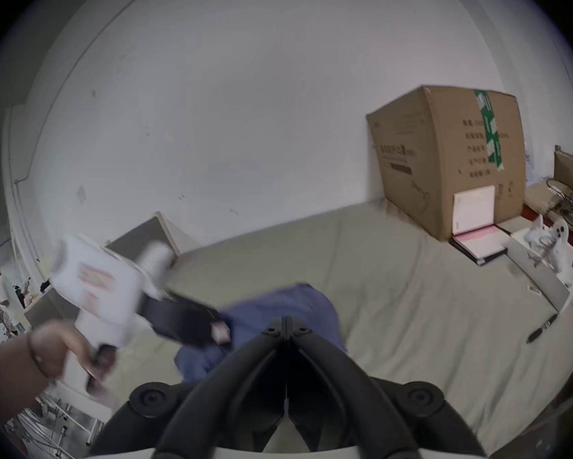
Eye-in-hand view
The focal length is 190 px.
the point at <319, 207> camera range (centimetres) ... 113.9
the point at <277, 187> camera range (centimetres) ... 112.1
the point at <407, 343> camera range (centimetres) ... 28.0
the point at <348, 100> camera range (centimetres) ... 88.5
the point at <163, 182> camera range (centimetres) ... 117.1
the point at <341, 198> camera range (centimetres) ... 110.5
